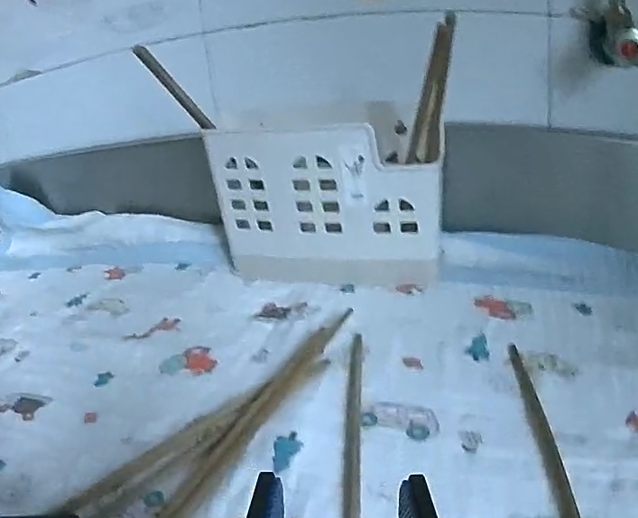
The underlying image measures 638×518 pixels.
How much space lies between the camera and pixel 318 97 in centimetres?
53.3

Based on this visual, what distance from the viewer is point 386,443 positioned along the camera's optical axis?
0.306m

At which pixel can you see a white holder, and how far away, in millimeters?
[328,208], 449 millimeters

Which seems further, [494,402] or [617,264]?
[617,264]

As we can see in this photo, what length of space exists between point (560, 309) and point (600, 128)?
18.9 centimetres

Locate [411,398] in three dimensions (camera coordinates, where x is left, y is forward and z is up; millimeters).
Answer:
(-58, 338, -87)

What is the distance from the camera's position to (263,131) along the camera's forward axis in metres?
0.429

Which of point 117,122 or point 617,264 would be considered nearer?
point 617,264

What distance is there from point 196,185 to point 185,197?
21mm

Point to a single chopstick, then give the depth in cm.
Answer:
(353, 487), 27.9 cm

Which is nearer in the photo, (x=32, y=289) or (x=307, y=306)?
(x=307, y=306)

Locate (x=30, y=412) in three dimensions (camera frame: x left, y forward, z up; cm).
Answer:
(21.8, 36.6, -10.7)

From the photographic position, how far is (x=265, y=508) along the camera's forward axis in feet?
0.339

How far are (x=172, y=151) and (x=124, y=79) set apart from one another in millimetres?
107

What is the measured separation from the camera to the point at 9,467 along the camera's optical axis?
0.317 meters

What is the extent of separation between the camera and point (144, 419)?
34.9 cm

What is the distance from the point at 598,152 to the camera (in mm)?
452

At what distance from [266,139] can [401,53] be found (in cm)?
16.3

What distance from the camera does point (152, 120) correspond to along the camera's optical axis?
592 millimetres
